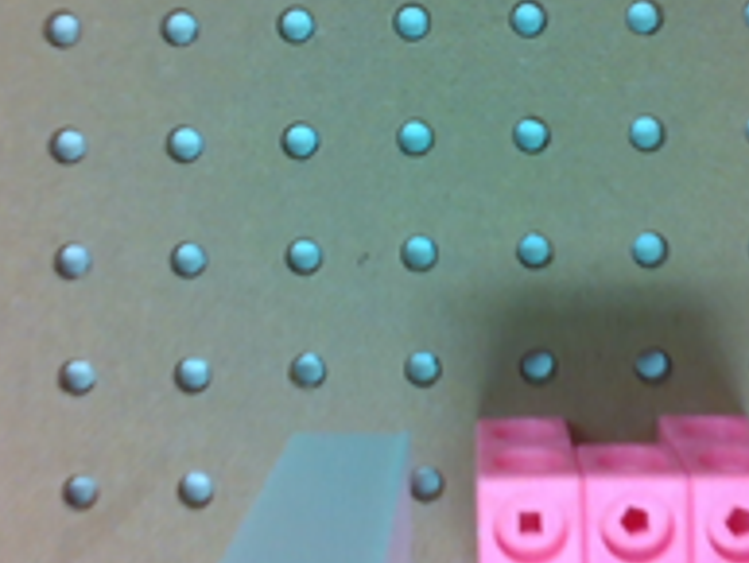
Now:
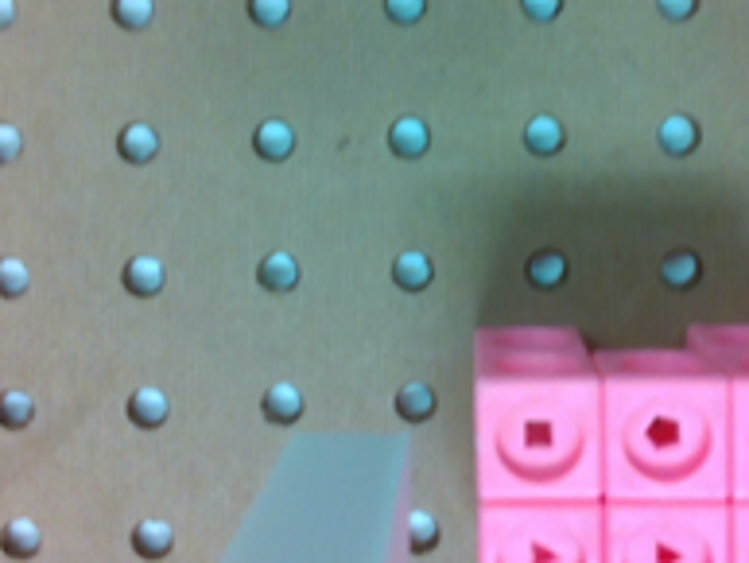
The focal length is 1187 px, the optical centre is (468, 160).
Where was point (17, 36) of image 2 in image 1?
[87, 169]
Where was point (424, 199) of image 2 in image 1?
[432, 307]
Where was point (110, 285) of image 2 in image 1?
[164, 383]
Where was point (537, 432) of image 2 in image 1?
[529, 521]
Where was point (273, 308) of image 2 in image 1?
[303, 402]
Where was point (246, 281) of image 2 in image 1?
[280, 378]
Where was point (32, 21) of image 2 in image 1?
[100, 156]
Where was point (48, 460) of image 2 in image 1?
[109, 534]
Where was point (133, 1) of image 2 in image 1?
[185, 138]
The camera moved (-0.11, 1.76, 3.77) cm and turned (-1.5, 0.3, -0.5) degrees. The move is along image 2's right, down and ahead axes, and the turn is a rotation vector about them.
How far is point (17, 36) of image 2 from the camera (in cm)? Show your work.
Match in image 1: (87, 169)
Lens distortion: small
With the camera's turn undone = (87, 169) rotated by (1.5, -0.3, 0.5) degrees = (80, 135)
Parallax in y = 135 - 36 = 99 px
Pixels from centre = 135 - 160 = -25 px
Depth = (focal length * move down - pixels from centre * move ahead) / parallax = (1187 * 1.76 - (-25) * 3.77) / 99 = (2089.12 - (-94.25)) / 99 = 2183.37 / 99 = 22.1 cm
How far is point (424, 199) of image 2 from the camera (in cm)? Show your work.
Match in image 1: (432, 307)
Lens distortion: small
With the camera's turn undone = (432, 307) rotated by (1.5, -0.3, 0.5) degrees = (425, 275)
Parallax in y = 275 - 199 = 76 px
Pixels from centre = 275 - 160 = 115 px
Depth = (focal length * move down - pixels from centre * move ahead) / parallax = (1187 * 1.76 - 115 * 3.77) / 76 = (2089.12 - 433.55) / 76 = 1655.57 / 76 = 21.8 cm
